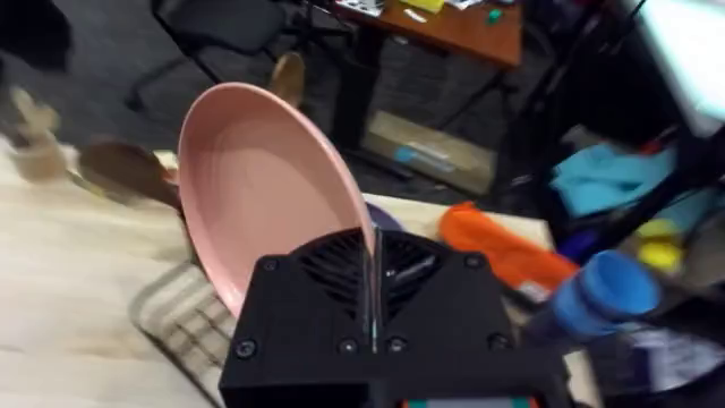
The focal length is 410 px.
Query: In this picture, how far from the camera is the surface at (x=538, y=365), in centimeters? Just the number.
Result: 10.7
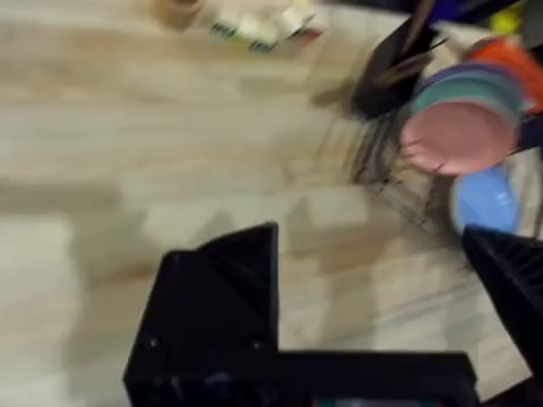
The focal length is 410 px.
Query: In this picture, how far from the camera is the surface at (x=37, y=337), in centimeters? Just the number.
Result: 45.3
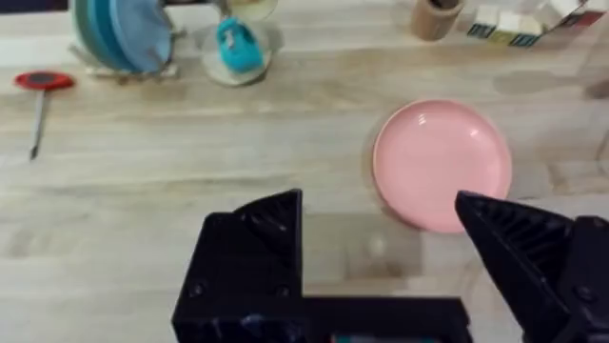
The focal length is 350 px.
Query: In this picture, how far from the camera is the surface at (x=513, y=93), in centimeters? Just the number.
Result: 49.0
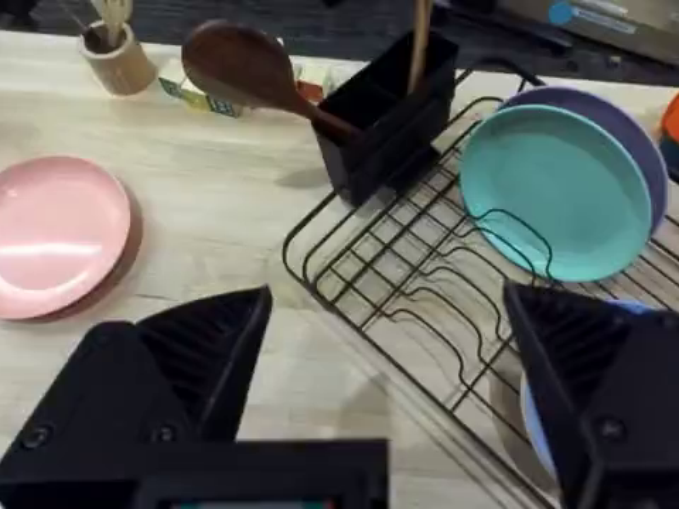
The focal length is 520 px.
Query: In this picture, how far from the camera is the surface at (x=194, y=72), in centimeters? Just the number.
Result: 36.8
